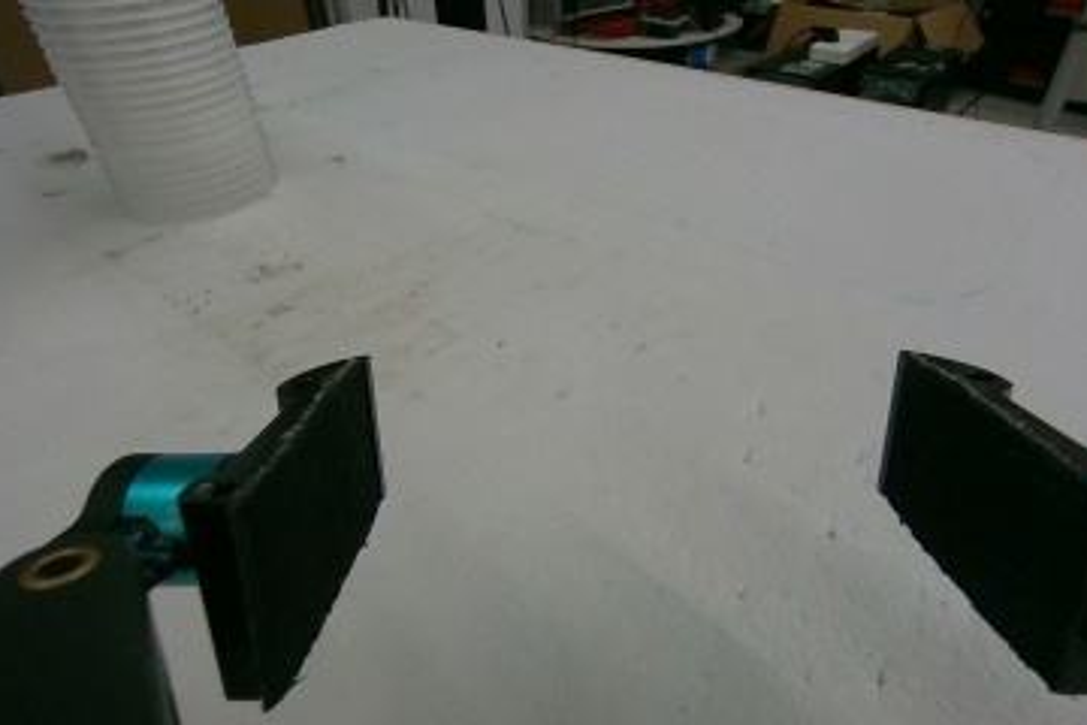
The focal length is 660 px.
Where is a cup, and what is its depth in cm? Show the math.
Location: (170, 104)
Endpoints: (80, 122), (244, 67)
Apparent size = √((244 - 80)² + (122 - 67)²) = 173 px
Real size ≈ 6.8 cm
Depth = focal length · real size / apparent size = 660 · 6.8 / 173 = 25.9 cm
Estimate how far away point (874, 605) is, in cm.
13.5
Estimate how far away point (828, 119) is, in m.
0.362
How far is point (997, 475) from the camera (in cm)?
7.7
